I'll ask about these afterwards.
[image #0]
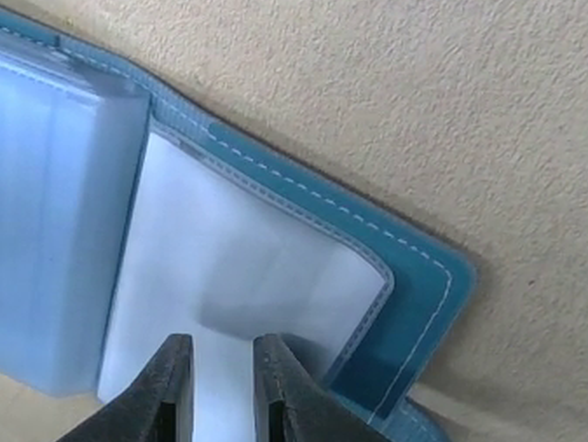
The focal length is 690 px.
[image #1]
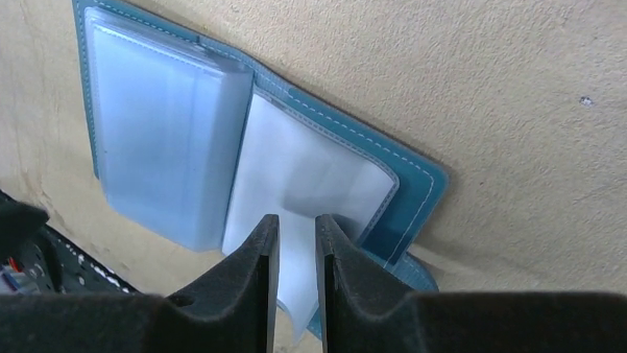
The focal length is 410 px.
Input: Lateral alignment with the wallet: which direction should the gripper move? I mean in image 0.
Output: left
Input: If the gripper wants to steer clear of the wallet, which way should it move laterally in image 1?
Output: right
